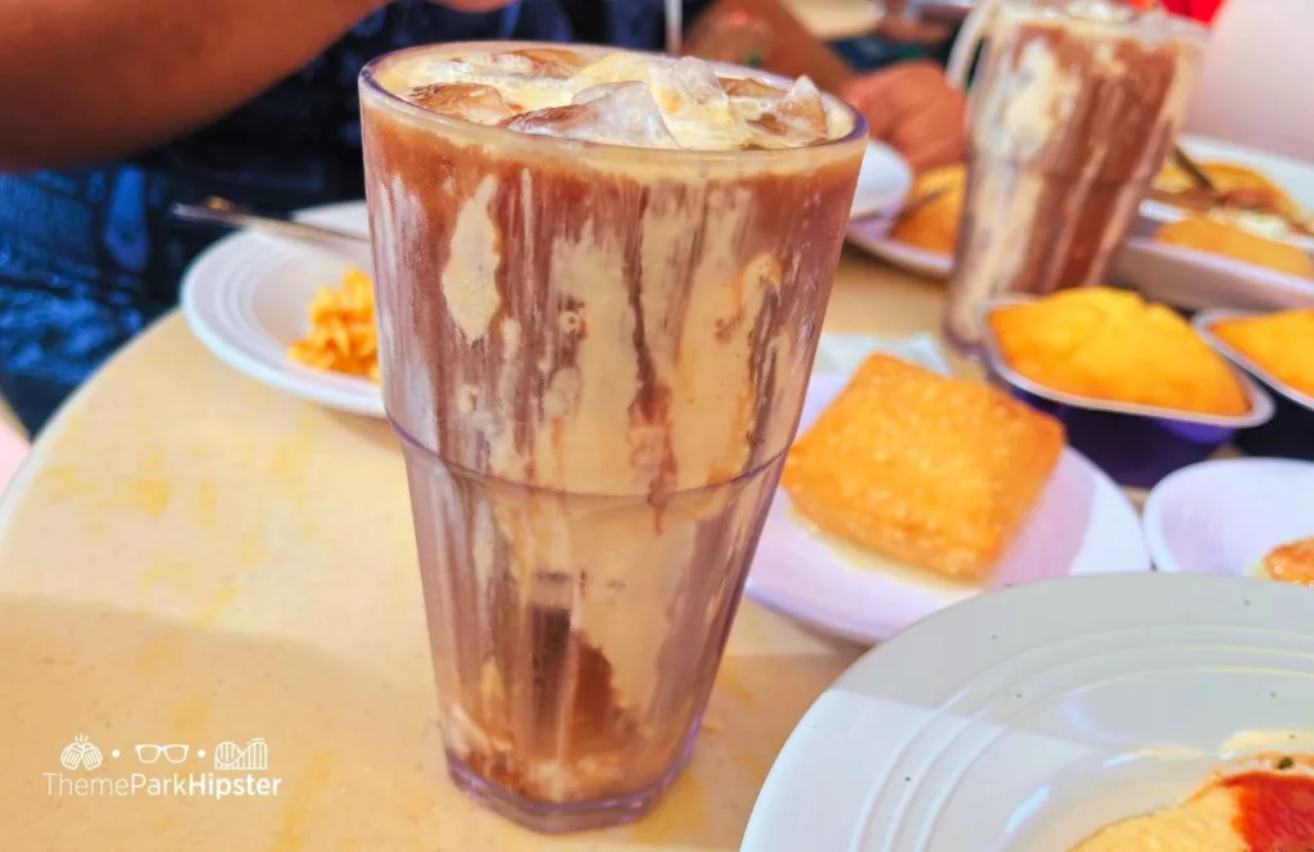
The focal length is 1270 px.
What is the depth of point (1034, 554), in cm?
37.4
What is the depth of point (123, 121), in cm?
46.7
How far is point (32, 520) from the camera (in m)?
0.339
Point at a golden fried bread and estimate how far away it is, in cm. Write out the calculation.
Location: (924, 468)
Endpoints: (787, 461), (1047, 476)
Size in the image = sqrt((1047 - 787)^2 + (476 - 461)^2) = 260 px
Physical size: about 7.8 cm
Distance from the camera = focal length * physical size / size in the image = 1270 * 7.8 / 260 = 38.1 cm
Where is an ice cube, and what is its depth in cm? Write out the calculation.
Location: (603, 118)
Endpoints: (503, 123), (661, 118)
Size in the image = sqrt((661 - 503)^2 + (123 - 118)^2) = 158 px
Physical size: about 2.9 cm
Distance from the camera = focal length * physical size / size in the image = 1270 * 2.9 / 158 = 23.3 cm
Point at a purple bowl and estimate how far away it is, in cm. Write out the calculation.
Location: (1124, 422)
Endpoints: (992, 377), (1263, 422)
Size in the image = sqrt((1263 - 992)^2 + (422 - 377)^2) = 275 px
Physical size: about 9.1 cm
Distance from the camera = focal length * physical size / size in the image = 1270 * 9.1 / 275 = 42.0 cm
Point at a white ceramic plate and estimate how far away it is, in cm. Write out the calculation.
Location: (907, 594)
Endpoints: (750, 579), (1140, 524)
Size in the image = sqrt((1140 - 750)^2 + (579 - 524)^2) = 394 px
Physical size: about 11.2 cm
Distance from the camera = focal length * physical size / size in the image = 1270 * 11.2 / 394 = 36.1 cm
